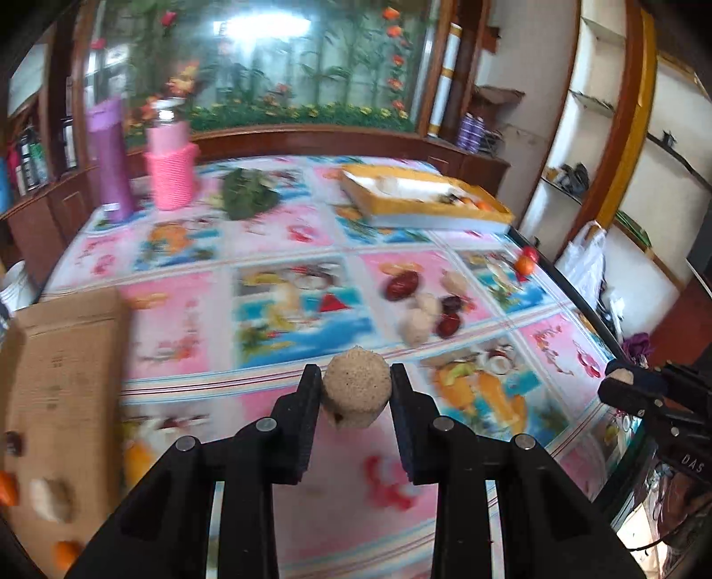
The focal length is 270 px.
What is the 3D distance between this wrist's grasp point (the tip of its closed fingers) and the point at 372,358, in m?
0.018

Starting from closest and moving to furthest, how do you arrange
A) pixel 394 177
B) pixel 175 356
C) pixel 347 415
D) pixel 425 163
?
pixel 347 415, pixel 175 356, pixel 394 177, pixel 425 163

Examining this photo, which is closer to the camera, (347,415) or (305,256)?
(347,415)

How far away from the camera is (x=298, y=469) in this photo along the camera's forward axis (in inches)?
2.68

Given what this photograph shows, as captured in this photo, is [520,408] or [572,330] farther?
[572,330]

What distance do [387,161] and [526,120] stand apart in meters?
1.365

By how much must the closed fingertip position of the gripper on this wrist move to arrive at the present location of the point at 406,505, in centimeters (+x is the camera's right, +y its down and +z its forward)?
(3.4, 10.0, 1.0)

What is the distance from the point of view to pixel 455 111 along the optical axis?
1271 mm

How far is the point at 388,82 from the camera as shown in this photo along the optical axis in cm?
111.0

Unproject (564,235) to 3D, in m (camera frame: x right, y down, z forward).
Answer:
(1.088, -0.330, 1.079)

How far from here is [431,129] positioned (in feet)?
4.599

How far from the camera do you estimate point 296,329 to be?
0.237 metres

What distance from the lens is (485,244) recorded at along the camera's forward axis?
414 mm

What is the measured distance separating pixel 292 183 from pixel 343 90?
3.402 ft

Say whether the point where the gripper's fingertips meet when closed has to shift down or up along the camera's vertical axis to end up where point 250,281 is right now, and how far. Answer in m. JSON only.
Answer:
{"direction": "up", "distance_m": 0.054}

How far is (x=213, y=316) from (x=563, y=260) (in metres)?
1.214

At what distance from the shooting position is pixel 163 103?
25.2cm

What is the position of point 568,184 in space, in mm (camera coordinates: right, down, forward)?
(1030, -555, 933)

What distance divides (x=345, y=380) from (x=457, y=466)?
0.190ft

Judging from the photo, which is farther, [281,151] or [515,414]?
[281,151]

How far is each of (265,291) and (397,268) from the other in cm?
15.4

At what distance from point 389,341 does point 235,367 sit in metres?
0.135

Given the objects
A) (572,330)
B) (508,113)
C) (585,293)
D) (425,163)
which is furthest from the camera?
(508,113)

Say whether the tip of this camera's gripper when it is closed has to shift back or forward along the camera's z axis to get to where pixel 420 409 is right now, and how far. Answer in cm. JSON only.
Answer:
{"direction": "back", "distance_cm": 4.2}

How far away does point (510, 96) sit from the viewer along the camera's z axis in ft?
3.663

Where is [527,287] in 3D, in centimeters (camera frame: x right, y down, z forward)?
(25.3, -1.8, 34.5)

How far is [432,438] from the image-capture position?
0.249 ft
